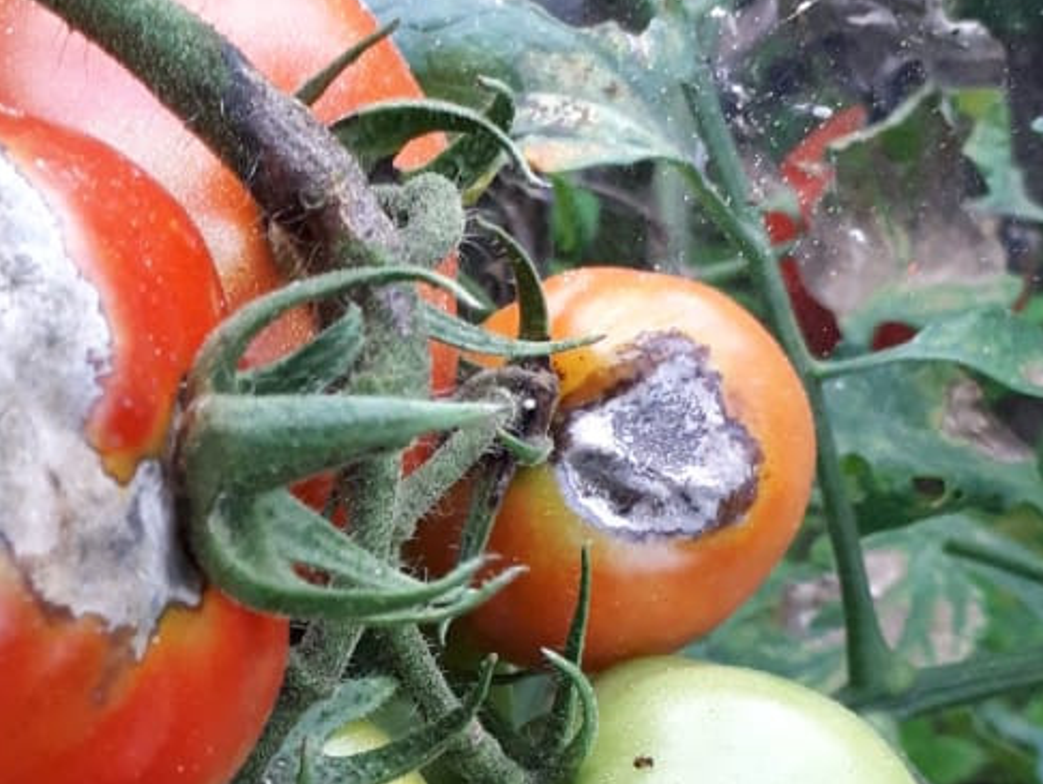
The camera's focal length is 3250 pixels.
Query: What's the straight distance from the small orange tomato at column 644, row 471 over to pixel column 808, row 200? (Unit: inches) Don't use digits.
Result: four inches
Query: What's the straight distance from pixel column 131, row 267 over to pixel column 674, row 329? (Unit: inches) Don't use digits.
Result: four inches
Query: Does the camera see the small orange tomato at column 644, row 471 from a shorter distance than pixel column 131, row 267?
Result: no
